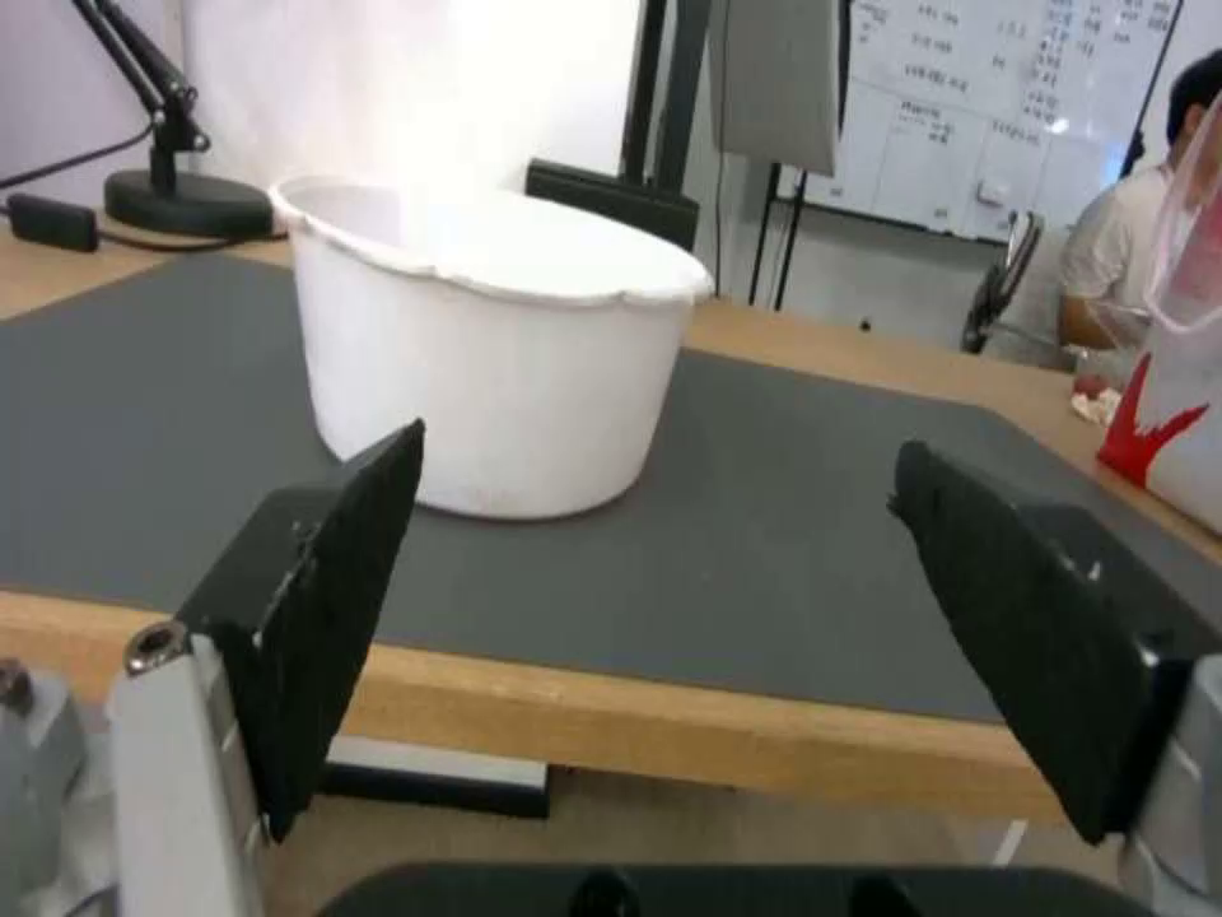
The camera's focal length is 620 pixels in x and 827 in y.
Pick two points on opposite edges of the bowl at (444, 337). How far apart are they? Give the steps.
Real size ≈ 18.6 cm
Opposite edges: (295, 287), (661, 410)
Size in the image = √((661 - 295)² + (410 - 287)²) = 386 px
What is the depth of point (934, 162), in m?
2.764
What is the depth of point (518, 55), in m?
0.756
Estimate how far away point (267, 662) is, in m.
0.077
